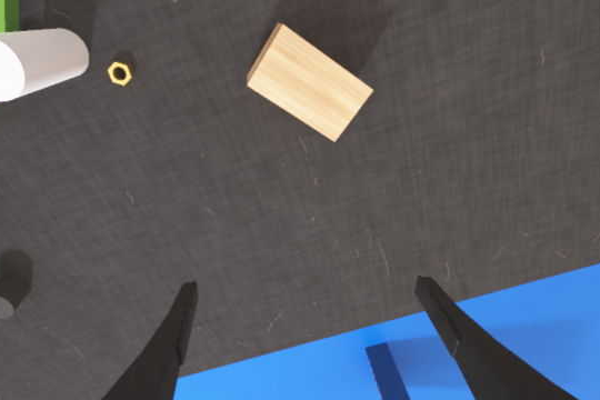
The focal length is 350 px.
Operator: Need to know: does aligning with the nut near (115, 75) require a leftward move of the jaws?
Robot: Yes.
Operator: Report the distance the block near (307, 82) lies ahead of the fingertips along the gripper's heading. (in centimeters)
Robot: Around 13.7 centimeters to go.
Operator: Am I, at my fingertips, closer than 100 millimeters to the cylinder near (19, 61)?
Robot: No.
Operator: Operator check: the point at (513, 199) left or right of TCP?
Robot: From what I can see, right.
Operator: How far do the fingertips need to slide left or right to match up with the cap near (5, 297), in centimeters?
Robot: Estimate: 22.2 centimeters to the left.
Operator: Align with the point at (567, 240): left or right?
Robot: I'm going with right.
